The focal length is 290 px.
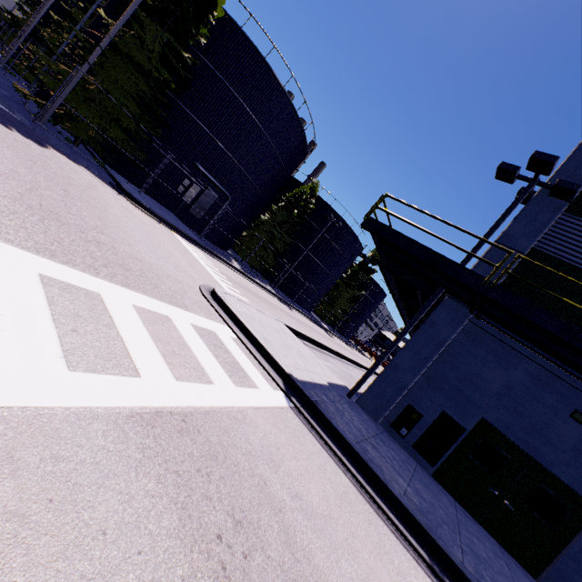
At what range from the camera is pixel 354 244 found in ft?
131

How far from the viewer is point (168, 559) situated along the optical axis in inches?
82.7

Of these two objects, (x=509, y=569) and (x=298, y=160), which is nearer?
(x=509, y=569)

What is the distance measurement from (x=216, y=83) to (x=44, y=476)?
2294cm

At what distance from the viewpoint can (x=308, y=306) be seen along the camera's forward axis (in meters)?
41.6

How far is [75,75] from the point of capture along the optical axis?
516 inches

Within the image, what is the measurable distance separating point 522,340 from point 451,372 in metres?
2.23

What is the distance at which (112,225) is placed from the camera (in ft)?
27.5

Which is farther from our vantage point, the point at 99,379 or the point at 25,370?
the point at 99,379

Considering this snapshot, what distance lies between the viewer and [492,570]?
582cm

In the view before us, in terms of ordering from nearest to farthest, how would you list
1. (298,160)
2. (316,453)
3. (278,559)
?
(278,559), (316,453), (298,160)

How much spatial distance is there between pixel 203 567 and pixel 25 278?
3738 mm

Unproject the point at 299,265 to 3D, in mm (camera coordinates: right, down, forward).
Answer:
(1108, -3207, 37312)

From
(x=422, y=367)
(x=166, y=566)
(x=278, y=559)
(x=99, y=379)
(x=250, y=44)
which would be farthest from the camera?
(x=250, y=44)

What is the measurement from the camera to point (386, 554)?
4.14 m

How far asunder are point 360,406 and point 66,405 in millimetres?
9365

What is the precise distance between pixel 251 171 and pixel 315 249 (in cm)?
1606

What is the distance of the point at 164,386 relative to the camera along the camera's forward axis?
3.78 m

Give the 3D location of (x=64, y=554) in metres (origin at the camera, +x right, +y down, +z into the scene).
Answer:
(-1.35, 1.56, 1.73)

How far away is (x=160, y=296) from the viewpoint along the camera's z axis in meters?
6.37

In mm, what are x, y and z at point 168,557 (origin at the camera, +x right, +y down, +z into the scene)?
(-887, 1936, 2111)

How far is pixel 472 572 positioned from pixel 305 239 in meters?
33.7

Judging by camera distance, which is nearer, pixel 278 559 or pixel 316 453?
pixel 278 559
